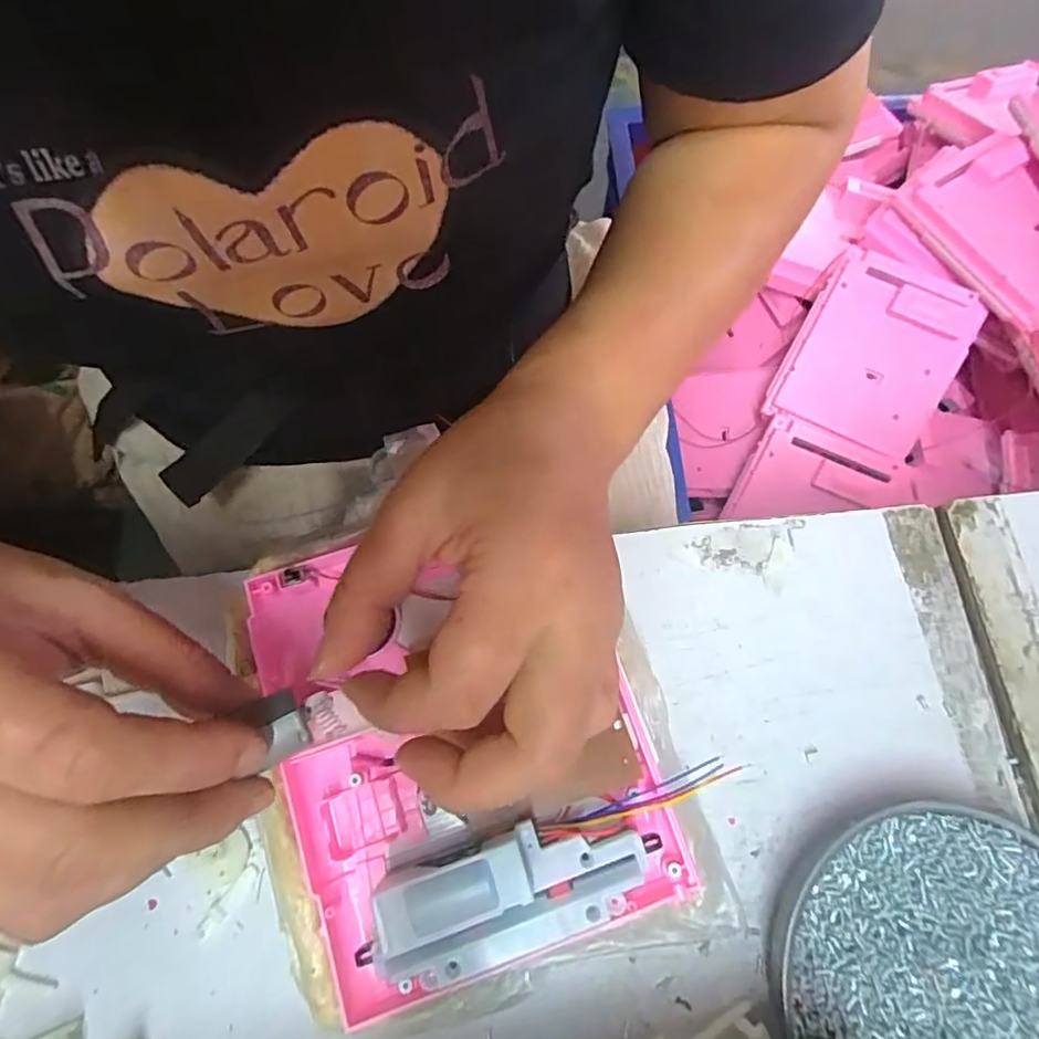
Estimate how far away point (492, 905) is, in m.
0.20
